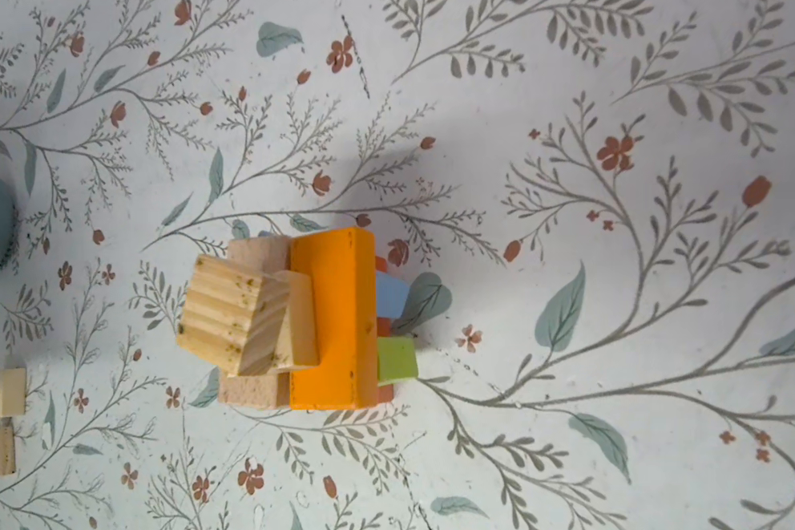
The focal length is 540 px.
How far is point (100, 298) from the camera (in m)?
0.34
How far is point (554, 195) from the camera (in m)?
0.21
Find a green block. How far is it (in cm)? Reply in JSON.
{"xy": [398, 349], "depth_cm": 20.4}
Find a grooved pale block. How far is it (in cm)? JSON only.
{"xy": [233, 309], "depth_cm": 16.3}
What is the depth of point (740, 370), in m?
0.18
